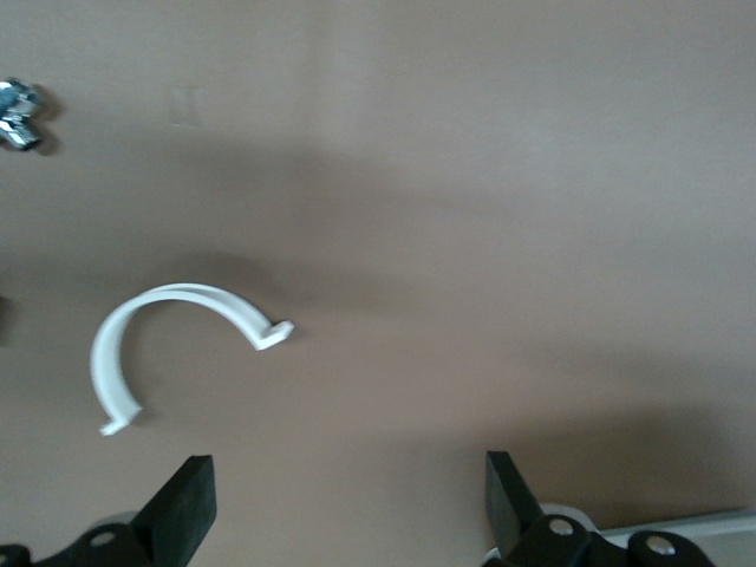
**Is the gripper currently to the right of the white curved clip seen at <109, 353>, so that it must move left?**
Yes.

**what depth is the white curved clip seen at <109, 353> at
(Unit: meters)**
0.401

